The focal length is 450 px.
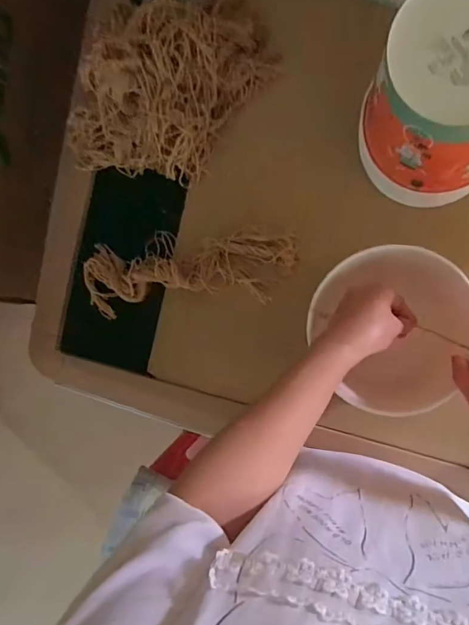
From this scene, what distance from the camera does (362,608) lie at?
0.242 metres

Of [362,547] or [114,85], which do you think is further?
[114,85]

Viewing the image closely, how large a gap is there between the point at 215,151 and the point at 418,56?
0.270 metres

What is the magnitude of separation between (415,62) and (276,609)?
1.391 ft

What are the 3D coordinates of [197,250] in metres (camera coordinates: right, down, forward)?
(-0.045, -0.077, 0.588)

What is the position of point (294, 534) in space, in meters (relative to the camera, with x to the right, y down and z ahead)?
(0.042, 0.155, 0.300)

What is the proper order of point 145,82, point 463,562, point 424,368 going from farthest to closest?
point 145,82 > point 424,368 > point 463,562

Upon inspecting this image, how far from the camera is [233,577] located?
26.4 centimetres

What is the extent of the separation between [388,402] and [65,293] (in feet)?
1.472

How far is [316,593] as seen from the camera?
24.7 cm

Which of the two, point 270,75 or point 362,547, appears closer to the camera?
point 362,547

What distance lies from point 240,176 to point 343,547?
45.7 centimetres

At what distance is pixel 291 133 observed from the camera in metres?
0.603

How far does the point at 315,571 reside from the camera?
262 mm

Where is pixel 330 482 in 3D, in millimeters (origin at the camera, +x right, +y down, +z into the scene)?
(90, 159, 403)

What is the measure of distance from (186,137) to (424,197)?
0.931 feet

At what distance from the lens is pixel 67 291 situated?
0.644 m

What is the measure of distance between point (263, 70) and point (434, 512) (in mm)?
535

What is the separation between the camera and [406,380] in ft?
1.549

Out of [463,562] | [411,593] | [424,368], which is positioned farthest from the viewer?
[424,368]

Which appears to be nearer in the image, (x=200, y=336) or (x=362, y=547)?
(x=362, y=547)

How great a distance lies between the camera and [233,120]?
1.925 feet

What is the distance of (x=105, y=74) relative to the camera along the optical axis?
0.555m
